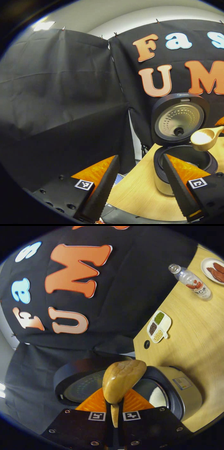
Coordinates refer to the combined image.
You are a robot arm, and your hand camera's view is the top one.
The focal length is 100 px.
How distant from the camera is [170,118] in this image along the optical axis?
1.051ft

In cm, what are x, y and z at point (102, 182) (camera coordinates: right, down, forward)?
(-1.4, 7.4, 7.5)

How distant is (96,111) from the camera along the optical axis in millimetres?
810

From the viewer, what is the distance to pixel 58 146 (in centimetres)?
56.1

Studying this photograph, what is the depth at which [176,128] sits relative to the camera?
34.1 cm

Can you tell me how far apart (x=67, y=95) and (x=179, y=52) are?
0.919 meters

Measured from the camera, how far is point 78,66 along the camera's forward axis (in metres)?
0.724

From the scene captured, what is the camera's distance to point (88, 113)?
749mm

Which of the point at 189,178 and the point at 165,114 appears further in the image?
the point at 165,114

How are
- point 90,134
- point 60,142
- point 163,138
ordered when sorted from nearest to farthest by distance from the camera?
point 163,138
point 60,142
point 90,134

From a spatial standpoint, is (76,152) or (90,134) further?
(90,134)

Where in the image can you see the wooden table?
(136, 196)

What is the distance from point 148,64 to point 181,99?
2.380 feet

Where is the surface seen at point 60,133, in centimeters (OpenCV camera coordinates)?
(-33.4, 14.8, 57.6)

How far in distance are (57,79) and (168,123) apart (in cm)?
70.8

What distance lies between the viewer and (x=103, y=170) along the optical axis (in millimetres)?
101

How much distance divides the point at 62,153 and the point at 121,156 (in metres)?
0.678

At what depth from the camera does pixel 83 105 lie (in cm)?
73.2

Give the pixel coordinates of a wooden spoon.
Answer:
(202, 137)

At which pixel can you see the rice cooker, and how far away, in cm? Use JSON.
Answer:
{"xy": [164, 186], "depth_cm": 21.2}
